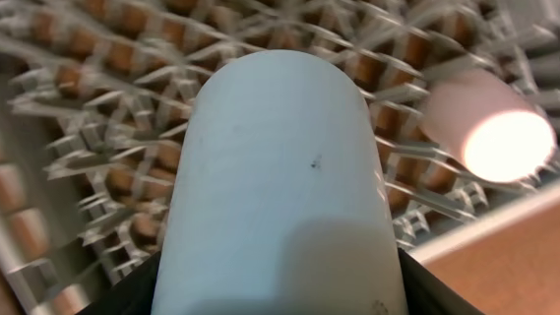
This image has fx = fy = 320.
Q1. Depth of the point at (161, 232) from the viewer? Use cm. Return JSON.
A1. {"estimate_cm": 32.2}

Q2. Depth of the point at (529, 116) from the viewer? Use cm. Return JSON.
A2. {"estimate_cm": 23.7}

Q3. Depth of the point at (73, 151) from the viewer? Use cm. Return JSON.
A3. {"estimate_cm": 29.8}

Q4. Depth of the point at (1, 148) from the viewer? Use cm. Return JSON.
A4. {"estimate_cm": 24.5}

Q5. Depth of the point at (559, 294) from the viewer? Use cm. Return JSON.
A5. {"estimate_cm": 36.9}

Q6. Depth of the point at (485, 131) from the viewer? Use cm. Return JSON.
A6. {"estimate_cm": 23.9}

